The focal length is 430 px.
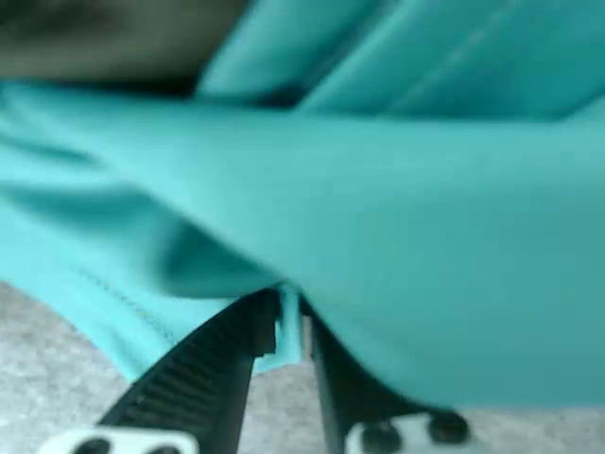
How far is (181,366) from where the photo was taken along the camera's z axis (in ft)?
0.309

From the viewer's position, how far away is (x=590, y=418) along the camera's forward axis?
135mm

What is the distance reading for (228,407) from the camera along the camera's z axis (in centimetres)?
8.7

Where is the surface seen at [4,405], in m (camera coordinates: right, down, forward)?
(-0.095, 0.057, 0.136)

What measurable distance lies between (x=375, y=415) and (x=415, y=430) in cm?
1.0

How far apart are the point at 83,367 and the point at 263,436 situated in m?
0.061

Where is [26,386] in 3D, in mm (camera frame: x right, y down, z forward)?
(-86, 50, 134)

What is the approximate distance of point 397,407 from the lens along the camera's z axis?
0.281 feet

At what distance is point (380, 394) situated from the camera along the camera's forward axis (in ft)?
0.294

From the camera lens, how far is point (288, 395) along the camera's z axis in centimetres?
13.4

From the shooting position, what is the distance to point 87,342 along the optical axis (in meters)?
0.130

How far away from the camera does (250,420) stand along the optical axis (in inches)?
5.48

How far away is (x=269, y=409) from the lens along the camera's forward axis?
13.7 centimetres

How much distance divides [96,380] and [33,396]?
2.2 centimetres

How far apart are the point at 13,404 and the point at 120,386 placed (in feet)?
0.117

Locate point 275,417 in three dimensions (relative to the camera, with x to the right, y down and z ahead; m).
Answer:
(-0.008, 0.061, 0.137)
